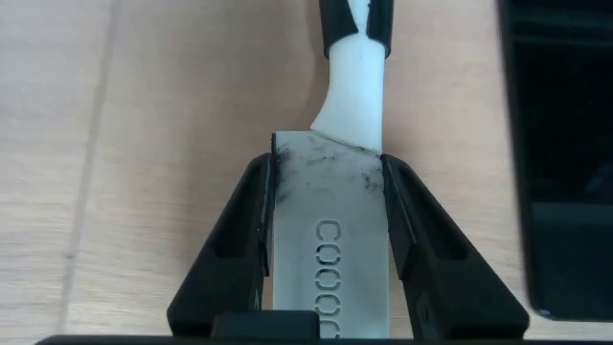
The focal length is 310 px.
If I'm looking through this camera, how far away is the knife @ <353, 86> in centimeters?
13

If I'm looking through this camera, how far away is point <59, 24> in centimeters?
17

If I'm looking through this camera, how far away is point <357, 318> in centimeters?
11

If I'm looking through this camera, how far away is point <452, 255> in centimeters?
8

